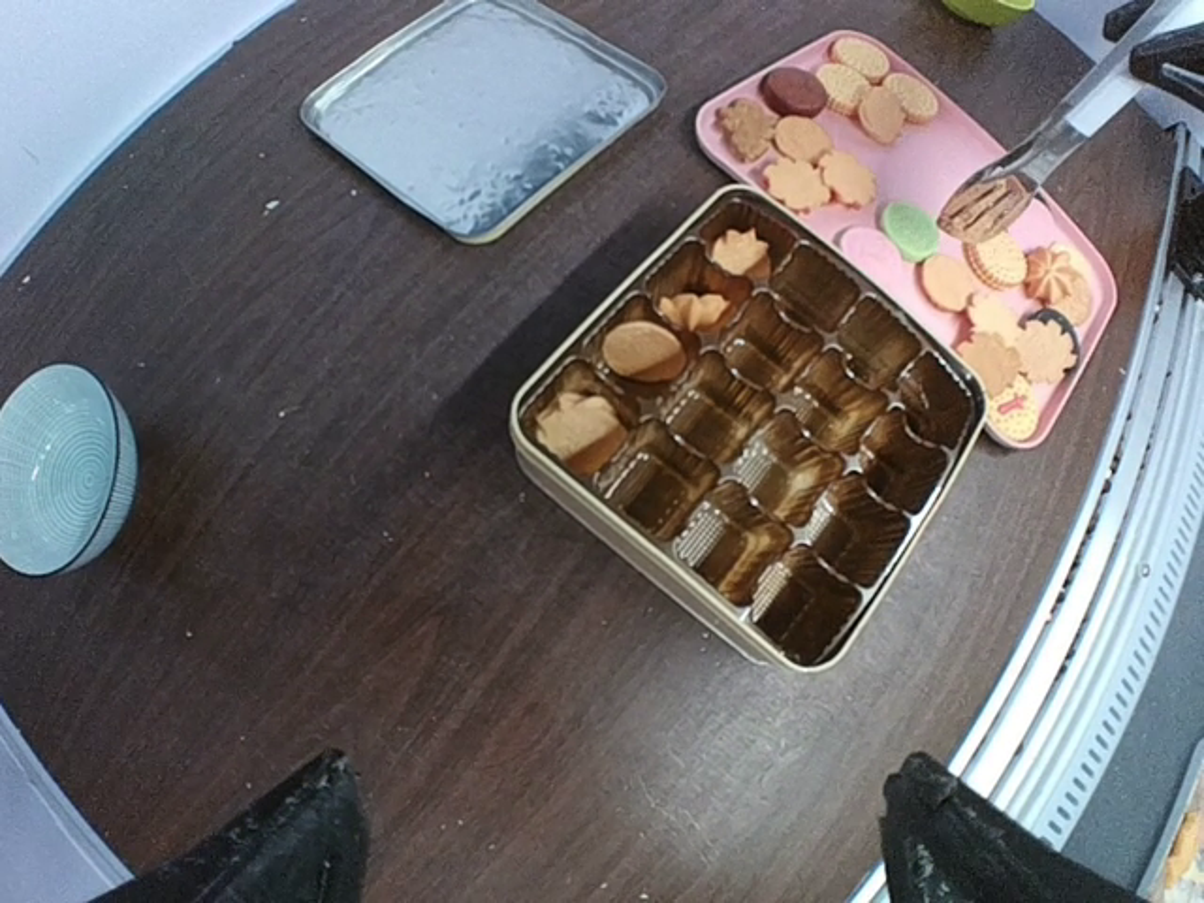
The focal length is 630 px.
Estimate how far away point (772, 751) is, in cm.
29.9
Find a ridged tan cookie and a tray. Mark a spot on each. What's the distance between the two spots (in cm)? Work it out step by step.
Ridged tan cookie: pixel (847, 85), depth ≈ 38.4 cm
Tray: pixel (776, 480), depth ≈ 32.1 cm
Offset across the image ≈ 29.9 cm
Depth offset = 38.4 - 32.1 = 6.3 cm
Distance = √(offset across the image² + depth offset²) = √(29.9² + 6.3²) = 30.6 cm
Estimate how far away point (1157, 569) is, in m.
0.345
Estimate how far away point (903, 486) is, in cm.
29.6
